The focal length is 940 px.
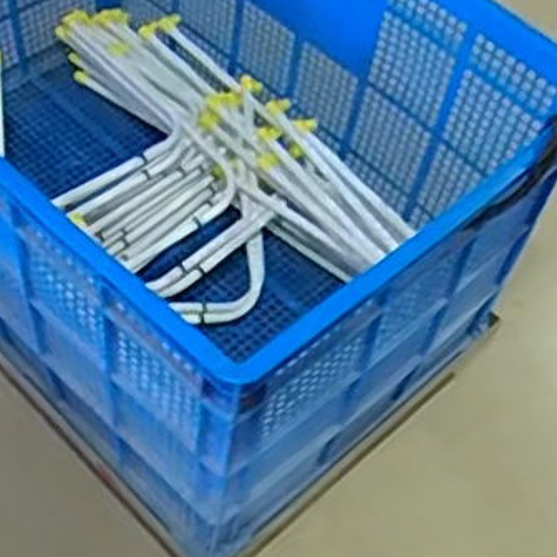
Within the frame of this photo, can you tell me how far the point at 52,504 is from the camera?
1481 mm

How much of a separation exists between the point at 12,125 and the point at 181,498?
0.929m

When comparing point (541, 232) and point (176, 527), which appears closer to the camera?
point (176, 527)

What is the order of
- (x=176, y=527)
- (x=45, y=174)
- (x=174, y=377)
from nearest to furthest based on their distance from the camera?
(x=174, y=377)
(x=176, y=527)
(x=45, y=174)

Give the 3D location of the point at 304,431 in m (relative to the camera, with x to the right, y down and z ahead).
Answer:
(0.033, 0.203, 1.230)

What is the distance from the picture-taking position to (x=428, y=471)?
1609 millimetres

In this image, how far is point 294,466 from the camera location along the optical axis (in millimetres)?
1336

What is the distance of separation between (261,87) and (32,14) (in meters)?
0.475

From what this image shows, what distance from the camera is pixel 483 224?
1149 millimetres

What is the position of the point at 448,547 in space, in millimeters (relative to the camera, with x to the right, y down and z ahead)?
(270, 431, 1492)

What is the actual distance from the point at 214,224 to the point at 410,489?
56.2 centimetres

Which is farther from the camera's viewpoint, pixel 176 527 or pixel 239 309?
pixel 239 309

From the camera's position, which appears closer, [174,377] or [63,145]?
[174,377]

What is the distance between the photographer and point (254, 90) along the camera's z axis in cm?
175.4

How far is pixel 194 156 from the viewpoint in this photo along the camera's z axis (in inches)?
65.94

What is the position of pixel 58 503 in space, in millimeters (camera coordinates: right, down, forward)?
(-355, 364, 1482)

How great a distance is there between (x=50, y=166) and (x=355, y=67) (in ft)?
2.064

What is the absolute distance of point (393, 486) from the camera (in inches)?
61.74

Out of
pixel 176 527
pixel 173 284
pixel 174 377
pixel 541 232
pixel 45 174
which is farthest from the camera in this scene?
pixel 541 232

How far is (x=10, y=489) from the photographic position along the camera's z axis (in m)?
1.494

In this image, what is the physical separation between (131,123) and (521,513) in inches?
40.27

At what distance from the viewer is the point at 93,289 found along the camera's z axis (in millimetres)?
1064

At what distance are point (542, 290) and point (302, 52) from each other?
772 mm
